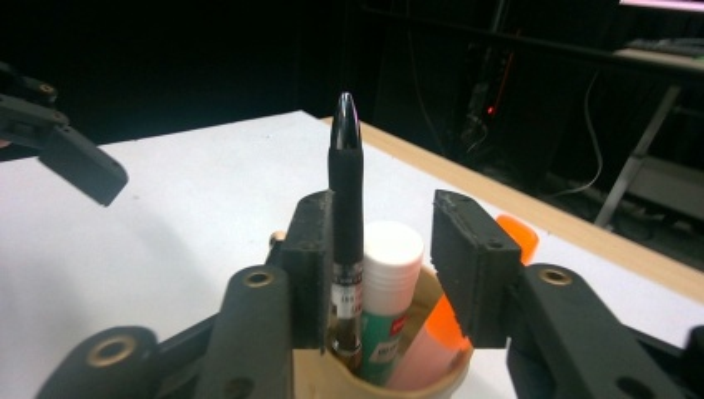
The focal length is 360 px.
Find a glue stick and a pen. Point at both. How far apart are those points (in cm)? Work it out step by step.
Glue stick: at (392, 240), depth ≈ 13.4 cm
Pen: at (342, 286), depth ≈ 12.1 cm
Offset across the image ≈ 2.3 cm
Depth offset = 13.4 − 12.1 = 1.3 cm
Total distance = √(offset across the image² + depth offset²) = √(2.3² + 1.3²) = 2.6 cm
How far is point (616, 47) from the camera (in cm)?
127.0
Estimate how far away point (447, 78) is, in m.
1.427
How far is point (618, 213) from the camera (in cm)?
164.1
